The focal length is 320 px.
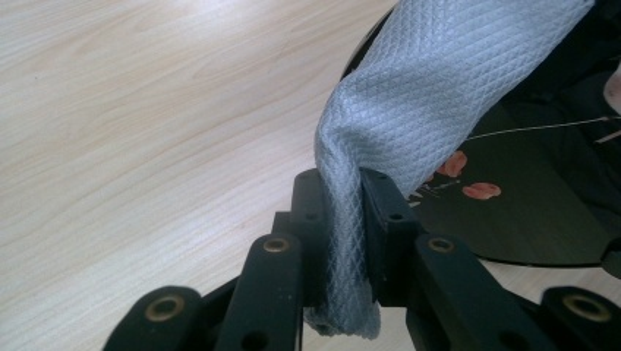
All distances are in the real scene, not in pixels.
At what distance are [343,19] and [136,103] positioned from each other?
20.4 centimetres

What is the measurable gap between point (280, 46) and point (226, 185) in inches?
5.49

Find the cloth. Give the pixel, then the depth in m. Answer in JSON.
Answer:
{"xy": [410, 110], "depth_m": 0.101}

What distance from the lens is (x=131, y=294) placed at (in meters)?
0.21

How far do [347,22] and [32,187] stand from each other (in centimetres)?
29.6

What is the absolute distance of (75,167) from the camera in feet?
0.77

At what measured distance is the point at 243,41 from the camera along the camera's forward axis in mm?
287

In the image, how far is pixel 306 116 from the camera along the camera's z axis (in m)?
0.27

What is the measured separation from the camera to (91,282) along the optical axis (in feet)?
0.69

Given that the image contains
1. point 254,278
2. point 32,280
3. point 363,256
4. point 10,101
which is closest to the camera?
point 254,278

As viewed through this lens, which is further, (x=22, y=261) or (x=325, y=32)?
(x=325, y=32)

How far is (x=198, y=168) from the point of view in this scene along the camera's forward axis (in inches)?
9.66

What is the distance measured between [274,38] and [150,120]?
13.2cm

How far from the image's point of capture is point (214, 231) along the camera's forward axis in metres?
0.23

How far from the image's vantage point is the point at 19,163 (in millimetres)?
230

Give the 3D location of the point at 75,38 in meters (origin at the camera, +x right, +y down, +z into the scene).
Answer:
(-0.199, -0.116, 0.266)

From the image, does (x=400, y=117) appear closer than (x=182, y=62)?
Yes

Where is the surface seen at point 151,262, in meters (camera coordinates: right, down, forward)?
(-0.111, 0.061, 0.220)
